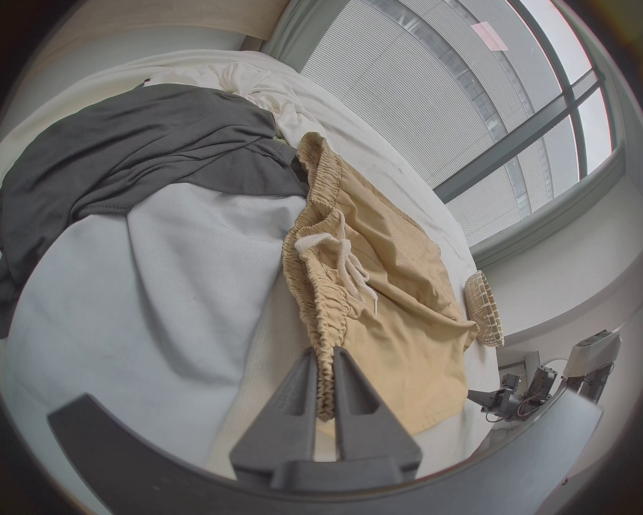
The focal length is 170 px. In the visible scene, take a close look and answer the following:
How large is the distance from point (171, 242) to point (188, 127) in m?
0.107

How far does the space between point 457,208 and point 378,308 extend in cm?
154.9

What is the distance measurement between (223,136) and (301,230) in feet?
0.381

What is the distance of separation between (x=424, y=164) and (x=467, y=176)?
35.7 centimetres

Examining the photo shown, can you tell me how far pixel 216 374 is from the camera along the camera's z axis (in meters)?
0.089

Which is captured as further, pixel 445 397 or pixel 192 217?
pixel 445 397

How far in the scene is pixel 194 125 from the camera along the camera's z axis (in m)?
0.108

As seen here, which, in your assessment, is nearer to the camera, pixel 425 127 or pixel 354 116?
pixel 354 116

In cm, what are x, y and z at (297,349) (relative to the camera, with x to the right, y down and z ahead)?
(-2.0, 7.8, 13.7)

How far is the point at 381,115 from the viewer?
2.885 ft

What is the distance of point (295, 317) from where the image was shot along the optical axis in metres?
0.149

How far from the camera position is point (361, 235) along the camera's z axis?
0.185 metres

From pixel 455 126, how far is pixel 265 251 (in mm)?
1463

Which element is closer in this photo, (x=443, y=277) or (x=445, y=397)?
(x=445, y=397)

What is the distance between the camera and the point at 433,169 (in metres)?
1.104

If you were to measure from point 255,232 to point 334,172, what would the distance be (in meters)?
0.101

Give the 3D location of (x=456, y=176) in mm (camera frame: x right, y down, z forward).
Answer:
(1073, -644, 1077)

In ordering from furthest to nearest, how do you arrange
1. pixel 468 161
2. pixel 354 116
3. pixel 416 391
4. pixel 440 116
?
pixel 468 161, pixel 440 116, pixel 354 116, pixel 416 391

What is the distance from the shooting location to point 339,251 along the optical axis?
0.139 m

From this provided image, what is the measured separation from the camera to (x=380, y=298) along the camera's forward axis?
19.2cm

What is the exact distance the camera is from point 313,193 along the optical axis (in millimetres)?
155

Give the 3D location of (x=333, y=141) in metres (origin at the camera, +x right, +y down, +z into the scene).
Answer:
(0.029, -0.275, 0.363)

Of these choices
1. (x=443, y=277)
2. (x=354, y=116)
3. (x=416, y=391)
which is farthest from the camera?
(x=354, y=116)
